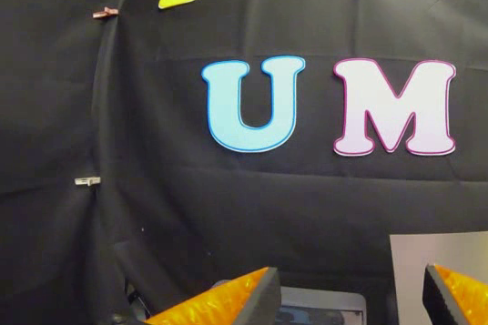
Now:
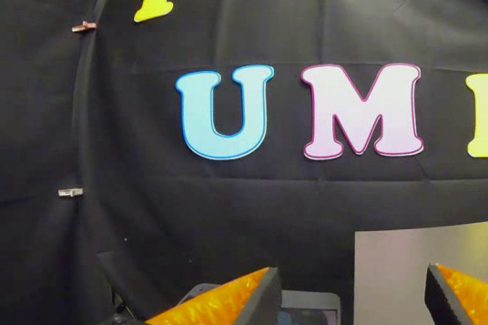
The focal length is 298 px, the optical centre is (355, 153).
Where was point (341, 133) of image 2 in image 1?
[373, 129]
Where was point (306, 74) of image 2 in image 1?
[339, 67]
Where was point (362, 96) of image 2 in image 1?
[396, 92]
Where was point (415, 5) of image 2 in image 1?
[451, 1]
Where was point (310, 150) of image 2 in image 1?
[340, 146]
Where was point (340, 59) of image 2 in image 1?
[374, 53]
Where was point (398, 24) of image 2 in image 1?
[433, 20]
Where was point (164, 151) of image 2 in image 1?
[187, 141]
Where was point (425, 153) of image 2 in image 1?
[456, 153]
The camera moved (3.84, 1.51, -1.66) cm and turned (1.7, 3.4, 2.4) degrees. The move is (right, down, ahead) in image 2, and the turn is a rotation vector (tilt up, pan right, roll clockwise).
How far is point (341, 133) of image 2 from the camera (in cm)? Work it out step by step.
Match in image 1: (373, 129)
Lens distortion: small
Without the rotation = (373, 129) rotated by (-1.7, -3.4, -2.4) degrees = (354, 138)
Parallax in x = 354 - 341 = 13 px
Pixels from centre = 354 - 355 = -1 px
Depth = (focal length * move right - pixels from centre * move ahead) / parallax = (298 * 3.84 - (-1) * (-1.66)) / 13 = (1144.32 - 1.66) / 13 = 1142.66 / 13 = 87.9 cm
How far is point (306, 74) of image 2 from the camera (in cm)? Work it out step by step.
Match in image 1: (339, 67)
Lens distortion: too large to triangulate
Estimated depth: about 83.8 cm
